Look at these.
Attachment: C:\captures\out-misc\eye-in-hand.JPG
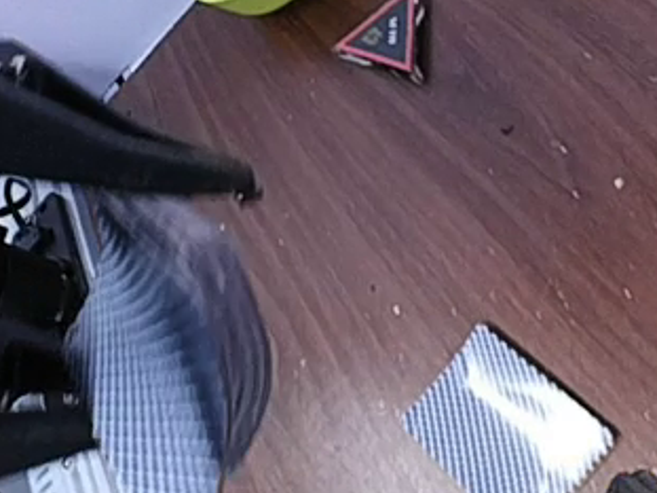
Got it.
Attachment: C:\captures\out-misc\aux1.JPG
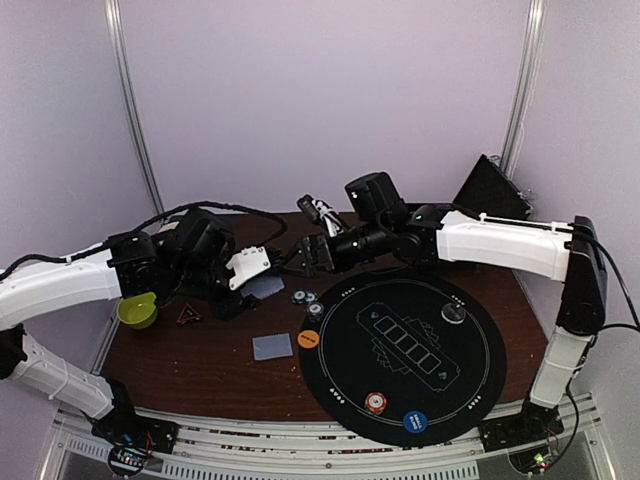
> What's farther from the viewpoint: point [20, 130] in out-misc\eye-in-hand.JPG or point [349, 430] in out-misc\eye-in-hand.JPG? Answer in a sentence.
Point [349, 430] in out-misc\eye-in-hand.JPG sits farther back.
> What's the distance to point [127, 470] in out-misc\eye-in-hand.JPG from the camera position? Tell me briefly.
About 5.6in from the camera.
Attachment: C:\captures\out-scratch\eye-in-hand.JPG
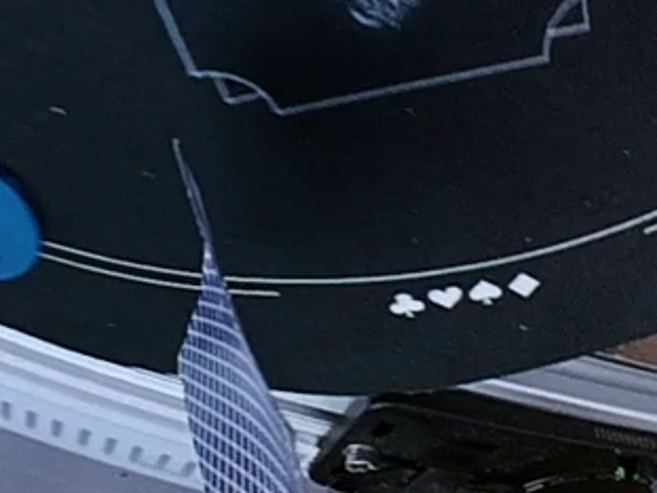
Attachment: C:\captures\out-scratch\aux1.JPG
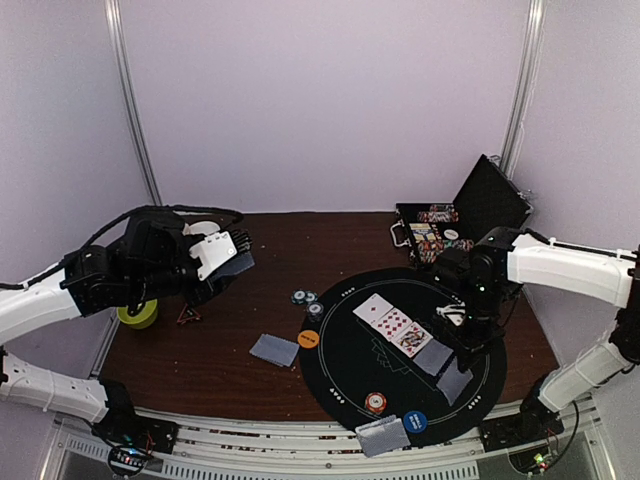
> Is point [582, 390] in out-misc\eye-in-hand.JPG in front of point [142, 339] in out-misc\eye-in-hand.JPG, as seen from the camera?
No
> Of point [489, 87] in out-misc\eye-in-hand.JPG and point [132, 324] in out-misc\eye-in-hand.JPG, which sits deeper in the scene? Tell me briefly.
Looks like point [489, 87] in out-misc\eye-in-hand.JPG.
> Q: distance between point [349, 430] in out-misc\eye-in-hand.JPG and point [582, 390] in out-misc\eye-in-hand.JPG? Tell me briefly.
Somewhere around 4.7in.
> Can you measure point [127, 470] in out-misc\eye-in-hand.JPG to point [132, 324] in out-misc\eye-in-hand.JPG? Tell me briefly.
Close to 1.2in.
